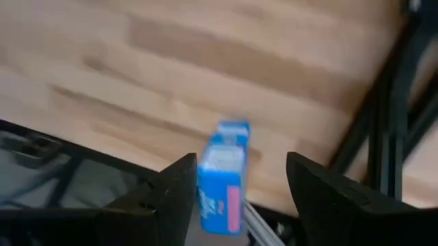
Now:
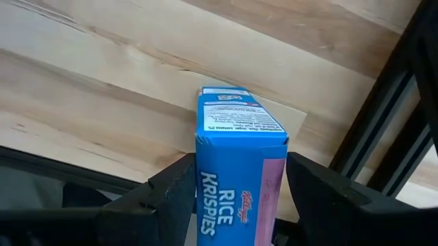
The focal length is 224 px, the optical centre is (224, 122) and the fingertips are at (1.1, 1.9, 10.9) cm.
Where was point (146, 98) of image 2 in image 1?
[185, 128]
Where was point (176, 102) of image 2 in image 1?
[204, 130]
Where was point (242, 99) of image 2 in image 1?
[236, 140]
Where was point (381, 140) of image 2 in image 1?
[359, 160]
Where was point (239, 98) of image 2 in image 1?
[235, 140]
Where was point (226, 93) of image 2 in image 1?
[229, 135]
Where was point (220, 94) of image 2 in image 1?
[225, 136]
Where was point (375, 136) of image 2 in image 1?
[354, 157]
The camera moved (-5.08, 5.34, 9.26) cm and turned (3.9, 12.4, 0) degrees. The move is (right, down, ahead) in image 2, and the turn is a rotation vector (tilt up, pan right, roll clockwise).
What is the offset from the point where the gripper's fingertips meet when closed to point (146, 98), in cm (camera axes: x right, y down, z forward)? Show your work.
In image 1: (185, 128)
Lens distortion: small
Without the rotation = (185, 128) rotated by (-3.9, -12.4, 0) degrees = (132, 144)
Parallax in y = 144 - 98 = 46 px
Pixels from centre = 144 - 122 = 22 px
Depth = (focal length * move down - pixels from centre * move ahead) / parallax = (224 * 5.34 - 22 * 9.26) / 46 = (1196.16 - 203.72) / 46 = 992.44 / 46 = 21.6 cm
Right of the camera: about -7.7 cm
Down from the camera: about -2.4 cm
From the fingertips = (right, down, depth) - fingertips = (-7.7, -2.4, 21.6) - (1.1, 1.9, 10.9) = (-8.8, -4.3, 10.7) cm
Between the fingers? no
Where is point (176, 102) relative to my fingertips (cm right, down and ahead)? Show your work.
In image 1: (204, 130)
Lens distortion: small
Without the rotation = (204, 130) rotated by (-3.9, -12.4, 0) degrees = (153, 146)
Parallax in y = 146 - 102 = 44 px
Pixels from centre = 146 - 122 = 24 px
Depth = (focal length * move down - pixels from centre * move ahead) / parallax = (224 * 5.34 - 24 * 9.26) / 44 = (1196.16 - 222.24) / 44 = 973.92 / 44 = 22.1 cm
Right of the camera = (x - centre x) * depth / focal length = (176 - 224) * 22.1 / 224 = -4.7 cm
Down from the camera = (y - centre y) * depth / focal length = (102 - 122) * 22.1 / 224 = -2.0 cm
From the fingertips = (right, down, depth) - fingertips = (-4.7, -2.0, 22.1) - (1.1, 1.9, 10.9) = (-5.8, -3.9, 11.2) cm
Between the fingers? no
